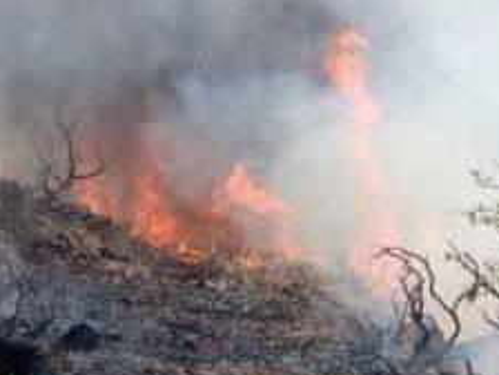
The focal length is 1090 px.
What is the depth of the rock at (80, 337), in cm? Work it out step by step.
Endpoints: (58, 338), (104, 338)
Real size ≈ 25.9 cm
Size in the image = 104 - 58 = 46 px
Distance from the camera = focal length × real size / size in the image = 1090 × 25.9 / 46 = 613.7 cm
